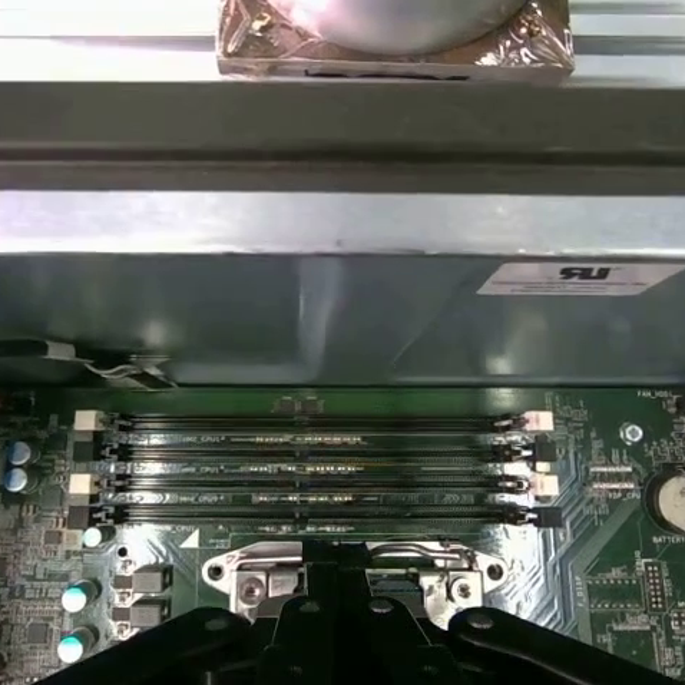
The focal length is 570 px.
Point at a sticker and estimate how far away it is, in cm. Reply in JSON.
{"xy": [518, 278], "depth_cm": 9.9}
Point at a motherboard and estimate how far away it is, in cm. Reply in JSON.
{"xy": [55, 522], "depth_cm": 19.6}
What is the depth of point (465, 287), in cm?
10.4
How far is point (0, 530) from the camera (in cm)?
19.6
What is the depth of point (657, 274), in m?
0.10
